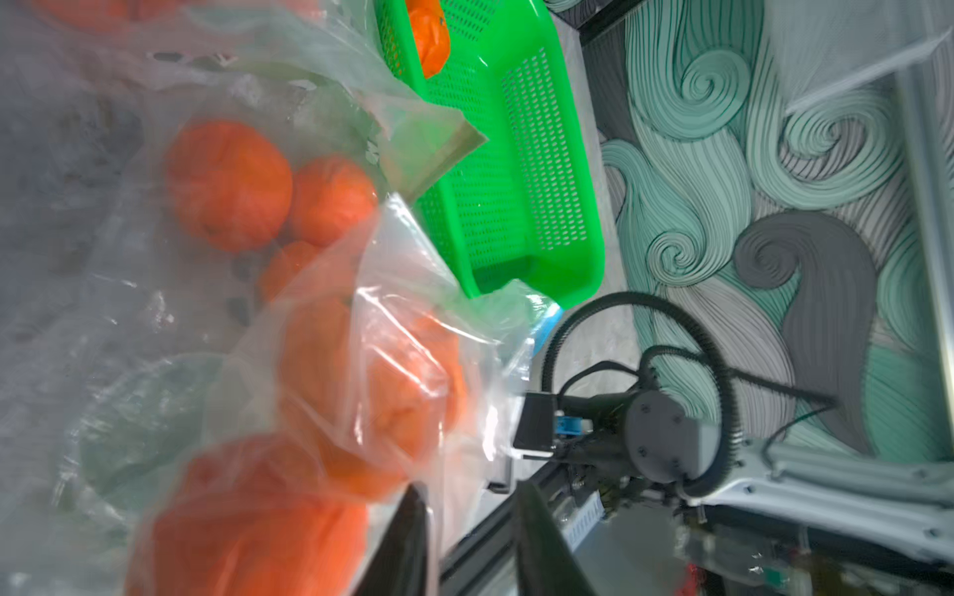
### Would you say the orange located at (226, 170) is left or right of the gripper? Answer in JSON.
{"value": "left"}

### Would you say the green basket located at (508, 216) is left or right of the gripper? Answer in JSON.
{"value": "right"}

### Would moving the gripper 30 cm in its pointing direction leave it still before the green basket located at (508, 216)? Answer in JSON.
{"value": true}

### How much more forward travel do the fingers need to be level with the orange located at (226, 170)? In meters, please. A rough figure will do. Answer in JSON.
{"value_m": 0.16}

